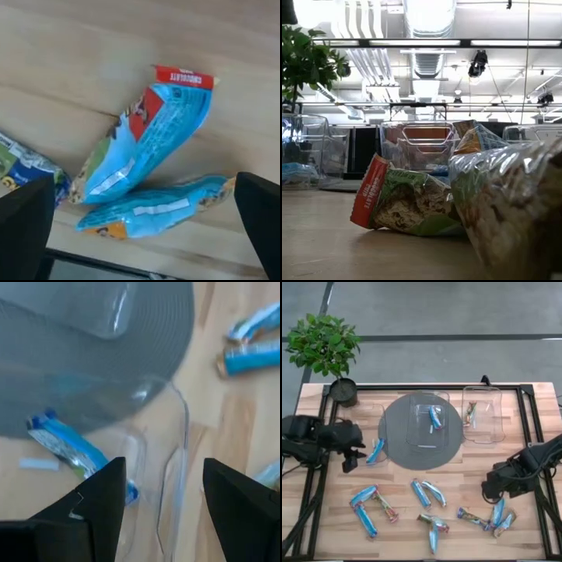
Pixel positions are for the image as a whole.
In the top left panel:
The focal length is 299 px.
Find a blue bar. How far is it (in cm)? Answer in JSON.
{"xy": [153, 207], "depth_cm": 18.8}
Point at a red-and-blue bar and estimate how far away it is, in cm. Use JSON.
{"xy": [149, 140], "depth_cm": 15.0}
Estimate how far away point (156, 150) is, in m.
0.154
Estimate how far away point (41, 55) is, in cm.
15.7
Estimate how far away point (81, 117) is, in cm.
18.1
